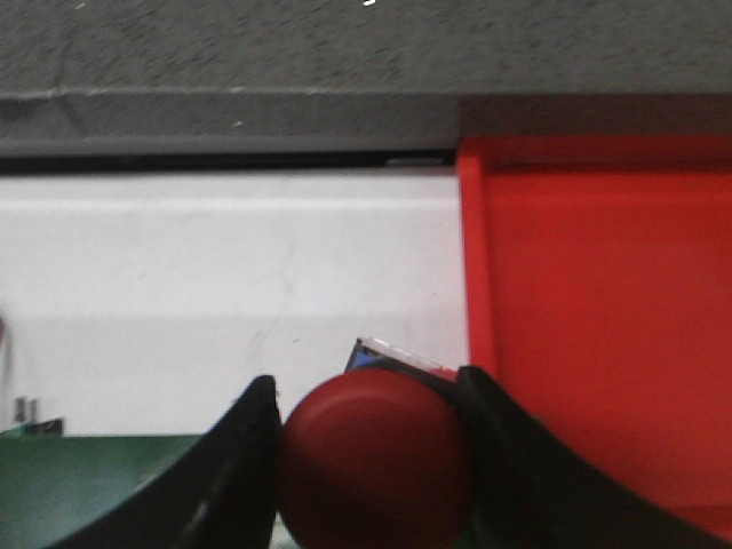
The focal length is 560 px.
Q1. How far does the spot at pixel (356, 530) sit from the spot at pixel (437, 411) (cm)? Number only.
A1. 2.4

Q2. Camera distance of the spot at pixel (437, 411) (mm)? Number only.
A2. 101

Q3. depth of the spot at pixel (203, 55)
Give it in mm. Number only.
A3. 307

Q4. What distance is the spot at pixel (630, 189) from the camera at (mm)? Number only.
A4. 375

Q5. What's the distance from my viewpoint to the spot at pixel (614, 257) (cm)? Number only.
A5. 35.7

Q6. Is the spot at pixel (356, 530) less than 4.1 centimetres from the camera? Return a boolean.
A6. false

